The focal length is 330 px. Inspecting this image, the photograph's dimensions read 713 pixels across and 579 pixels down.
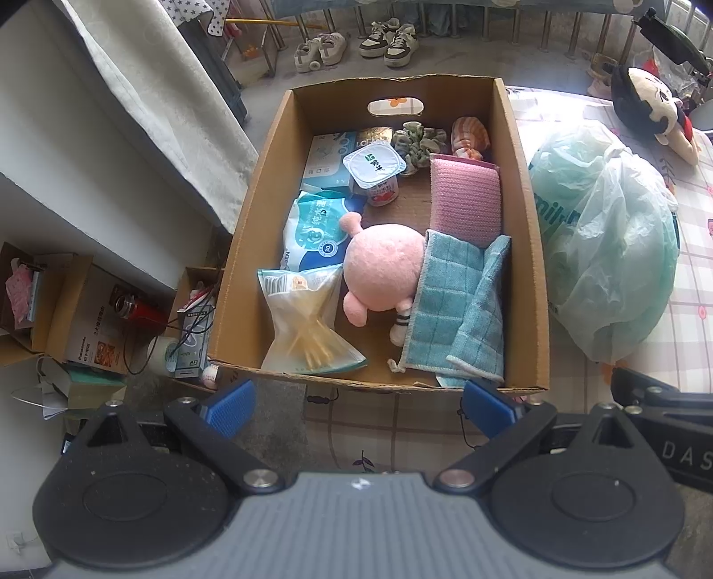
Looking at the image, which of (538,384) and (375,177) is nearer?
(538,384)

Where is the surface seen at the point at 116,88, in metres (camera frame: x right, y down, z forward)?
(-0.472, -0.417, 0.416)

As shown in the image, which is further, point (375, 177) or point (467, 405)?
point (375, 177)

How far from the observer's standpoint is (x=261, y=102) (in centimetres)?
124.8

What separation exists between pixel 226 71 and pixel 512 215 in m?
1.225

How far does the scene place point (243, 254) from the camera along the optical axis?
32.5cm

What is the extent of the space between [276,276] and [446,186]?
0.683 ft

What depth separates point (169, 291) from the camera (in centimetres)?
85.7

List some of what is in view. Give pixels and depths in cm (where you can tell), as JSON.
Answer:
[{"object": "pink sponge cloth", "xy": [463, 196], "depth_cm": 34.6}, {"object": "cardboard box", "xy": [530, 249], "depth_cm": 26.2}, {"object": "black-haired doll", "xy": [650, 106]}, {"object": "pink plush toy", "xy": [383, 271], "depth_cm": 32.1}, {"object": "teal cloth", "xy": [454, 311], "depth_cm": 34.1}, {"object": "green scrunchie", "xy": [416, 140], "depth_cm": 42.9}]

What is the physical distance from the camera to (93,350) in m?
0.749

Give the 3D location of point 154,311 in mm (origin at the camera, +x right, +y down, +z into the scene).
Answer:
(-604, 26, 858)

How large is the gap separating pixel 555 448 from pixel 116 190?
87.0cm

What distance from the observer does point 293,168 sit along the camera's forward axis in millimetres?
421

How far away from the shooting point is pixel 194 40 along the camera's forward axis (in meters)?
0.753

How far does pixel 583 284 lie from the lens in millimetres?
258

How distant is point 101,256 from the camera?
65.5 cm

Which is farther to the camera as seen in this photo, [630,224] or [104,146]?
[104,146]

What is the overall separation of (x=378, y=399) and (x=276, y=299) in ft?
0.510
